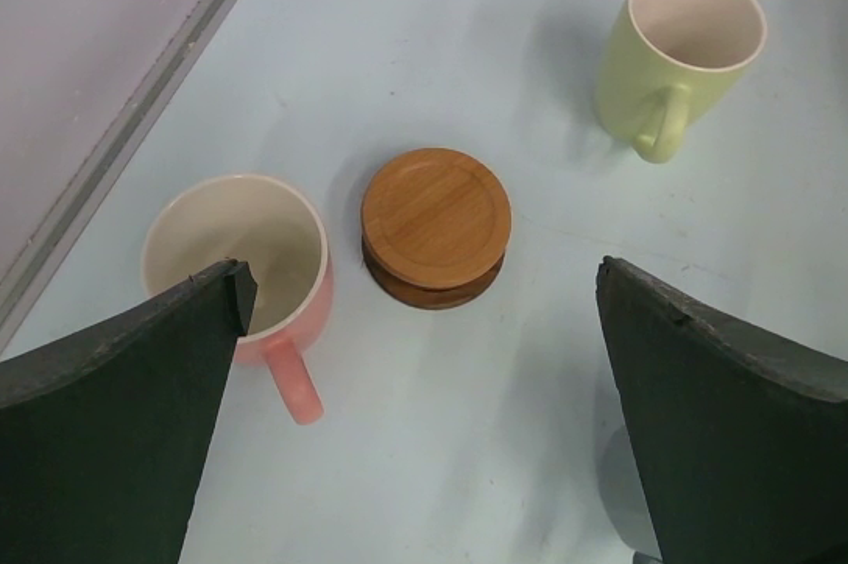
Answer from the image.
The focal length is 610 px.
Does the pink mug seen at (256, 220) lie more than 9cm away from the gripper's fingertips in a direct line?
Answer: yes
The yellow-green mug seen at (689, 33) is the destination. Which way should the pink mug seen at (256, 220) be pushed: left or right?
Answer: right
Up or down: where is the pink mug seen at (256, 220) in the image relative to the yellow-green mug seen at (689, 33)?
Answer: down
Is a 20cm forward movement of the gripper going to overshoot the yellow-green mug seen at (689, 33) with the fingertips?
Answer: no
